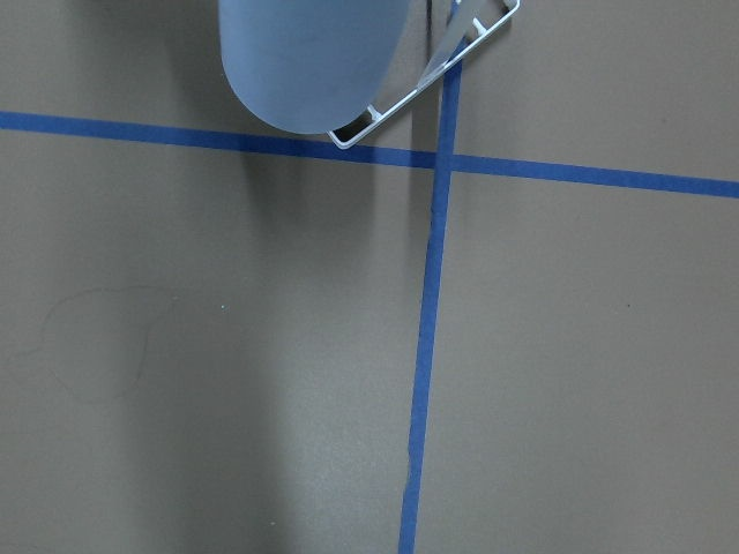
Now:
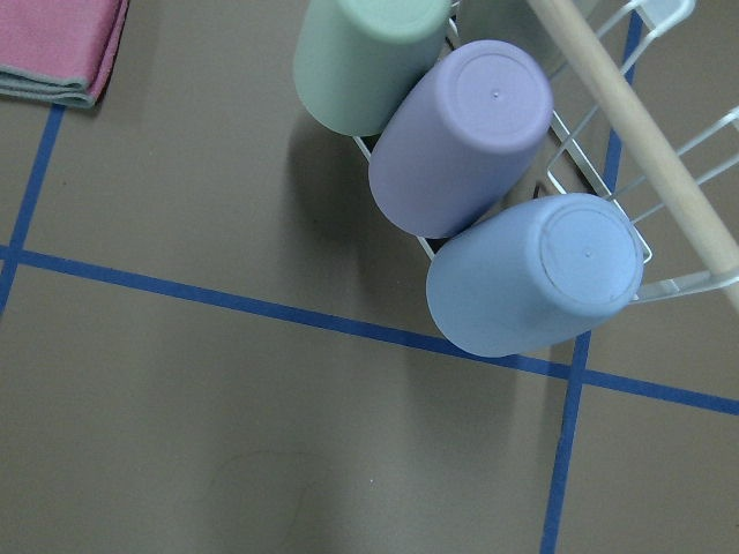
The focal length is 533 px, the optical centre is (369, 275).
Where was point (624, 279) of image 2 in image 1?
out of view
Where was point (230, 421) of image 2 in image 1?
[50, 262]
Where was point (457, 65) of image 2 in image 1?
out of view
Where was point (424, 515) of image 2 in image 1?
[286, 335]
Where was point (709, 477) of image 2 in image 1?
[596, 258]
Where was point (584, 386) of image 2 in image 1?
[453, 173]
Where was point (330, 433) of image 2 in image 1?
[168, 260]
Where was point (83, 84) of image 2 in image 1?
out of view
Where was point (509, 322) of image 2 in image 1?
[268, 47]
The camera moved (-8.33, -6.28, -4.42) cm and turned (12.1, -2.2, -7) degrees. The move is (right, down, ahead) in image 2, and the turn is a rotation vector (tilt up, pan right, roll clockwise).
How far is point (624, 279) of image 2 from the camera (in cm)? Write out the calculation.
Match in image 1: out of view, so can't triangulate
Depth by eye ≈ 21.7 cm
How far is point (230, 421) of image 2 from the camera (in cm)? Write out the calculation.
Match in image 1: (50, 262)
Lens distortion: small
Corrected for the turn = (50, 262) rotated by (-12.1, 2.2, 7) degrees = (71, 337)
Shift in x = 71 - 230 = -159 px
Pixels from centre = 71 - 369 = -298 px
Depth = (focal length · move right - pixels from centre · move ahead) / shift = (533 · (-8.33) - (-298) · (-4.42)) / (-159) = (-4439.89 - 1317.16) / (-159) = -5757.05 / (-159) = 36.2 cm
